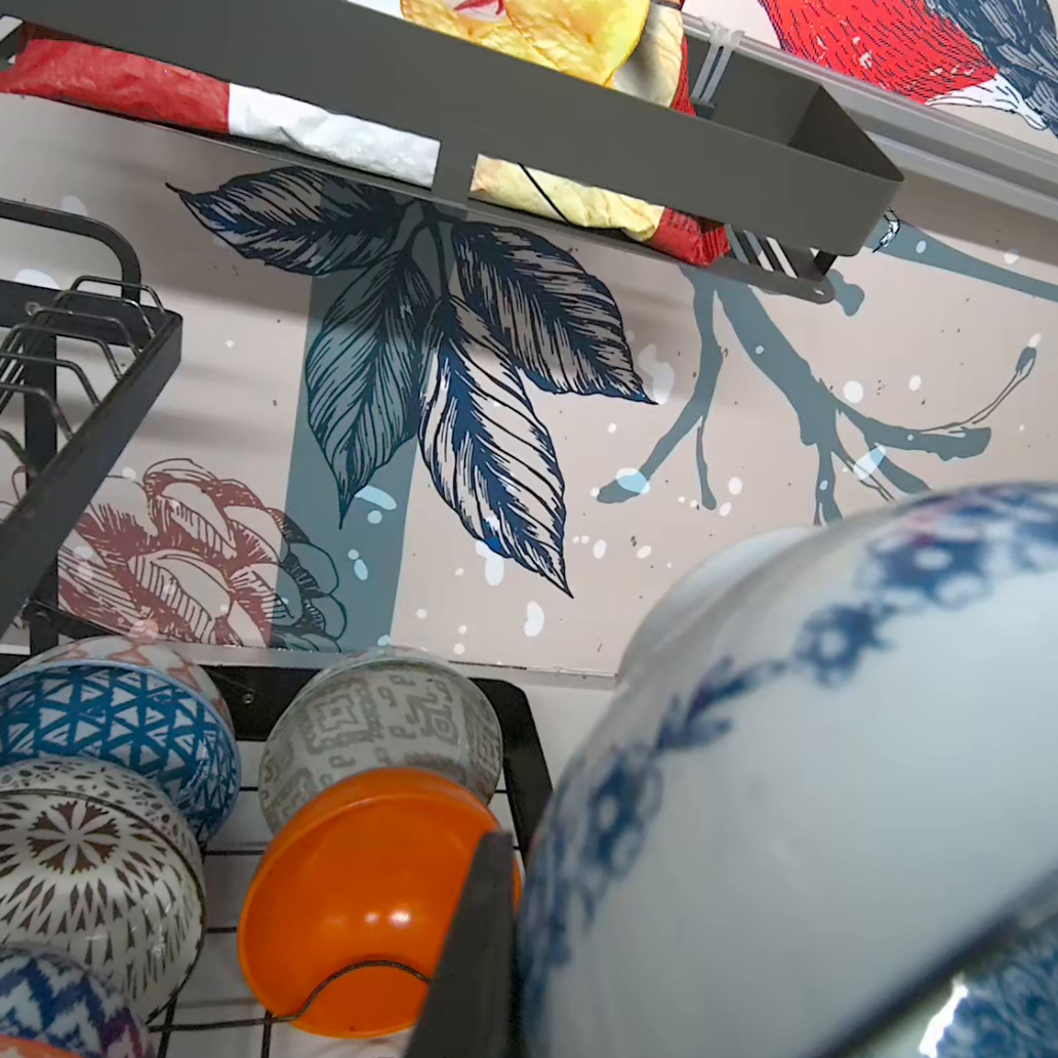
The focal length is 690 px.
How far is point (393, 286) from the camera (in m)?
0.451
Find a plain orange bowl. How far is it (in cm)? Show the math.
Location: (361, 876)
Opposite edges: (301, 1026), (413, 769)
Size in pixels = sqrt((413 - 301)^2 + (1026 - 769)^2) = 280 px
Actual size: about 11.1 cm
Depth = focal length * actual size / size in pixels = 690 * 11.1 / 280 = 27.4 cm
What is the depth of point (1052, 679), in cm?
5.0
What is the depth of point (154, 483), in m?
0.467
